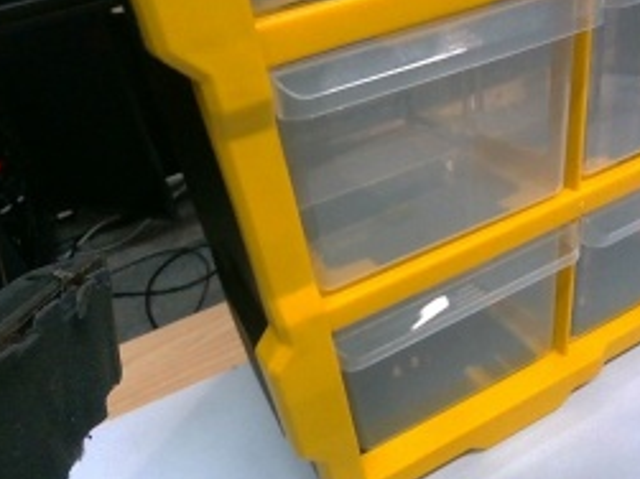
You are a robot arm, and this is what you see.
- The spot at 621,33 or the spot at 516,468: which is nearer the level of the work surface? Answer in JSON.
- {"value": "spot at 516,468"}
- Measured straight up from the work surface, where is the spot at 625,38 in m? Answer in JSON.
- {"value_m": 0.174}
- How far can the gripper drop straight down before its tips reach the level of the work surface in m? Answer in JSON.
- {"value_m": 0.172}
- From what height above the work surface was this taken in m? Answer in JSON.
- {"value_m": 0.244}
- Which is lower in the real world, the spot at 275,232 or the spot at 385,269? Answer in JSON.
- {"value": "spot at 385,269"}
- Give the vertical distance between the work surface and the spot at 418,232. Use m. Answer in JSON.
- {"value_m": 0.132}
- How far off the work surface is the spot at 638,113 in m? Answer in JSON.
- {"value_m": 0.140}
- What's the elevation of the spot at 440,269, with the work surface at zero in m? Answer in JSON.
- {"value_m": 0.115}
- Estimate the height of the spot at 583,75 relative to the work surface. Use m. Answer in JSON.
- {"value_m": 0.167}
